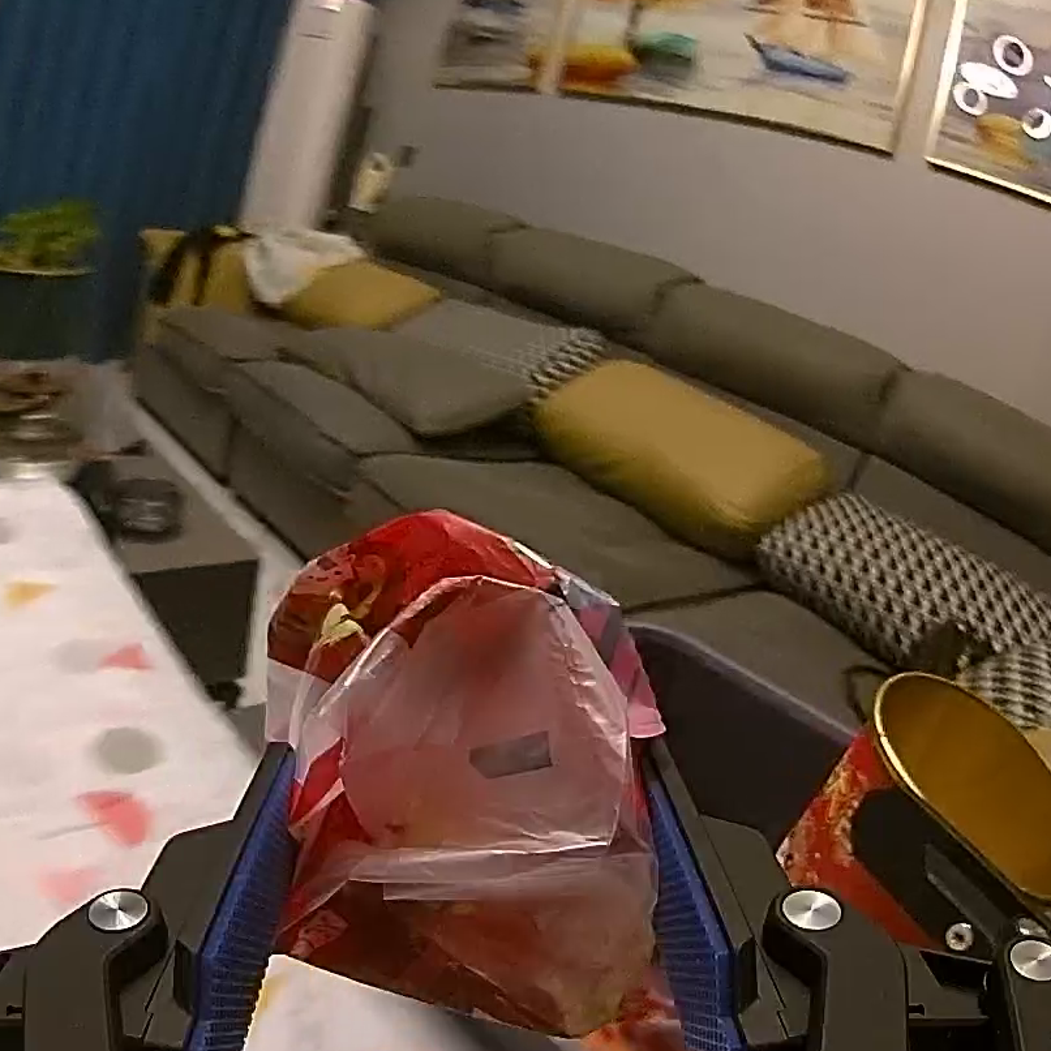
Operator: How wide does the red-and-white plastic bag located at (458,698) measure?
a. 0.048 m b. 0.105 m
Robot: a
